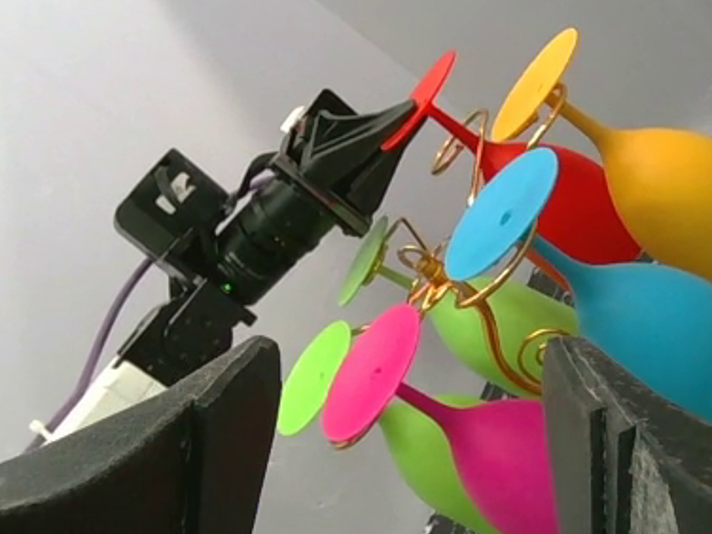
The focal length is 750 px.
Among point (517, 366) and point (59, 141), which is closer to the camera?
point (517, 366)

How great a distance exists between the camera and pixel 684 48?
78.5cm

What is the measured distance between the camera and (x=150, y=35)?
35.90 inches

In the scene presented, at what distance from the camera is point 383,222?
546 mm

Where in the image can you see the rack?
[487,302]

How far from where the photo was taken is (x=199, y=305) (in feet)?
1.718

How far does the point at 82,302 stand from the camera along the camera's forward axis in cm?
84.2

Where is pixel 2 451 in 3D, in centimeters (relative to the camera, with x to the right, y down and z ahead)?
(-35.2, 18.6, 79.4)

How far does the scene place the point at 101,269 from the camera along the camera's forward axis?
2.804 ft

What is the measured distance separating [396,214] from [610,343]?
0.674 m

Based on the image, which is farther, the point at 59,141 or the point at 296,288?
the point at 296,288

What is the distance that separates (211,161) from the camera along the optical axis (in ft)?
3.012

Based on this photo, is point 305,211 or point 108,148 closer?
point 305,211

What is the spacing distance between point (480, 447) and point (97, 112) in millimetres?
672

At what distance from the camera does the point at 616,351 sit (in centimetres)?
34.0

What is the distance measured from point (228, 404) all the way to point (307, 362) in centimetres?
36.0

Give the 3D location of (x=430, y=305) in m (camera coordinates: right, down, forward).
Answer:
(0.043, 0.022, 0.420)

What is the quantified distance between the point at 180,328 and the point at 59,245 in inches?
15.15
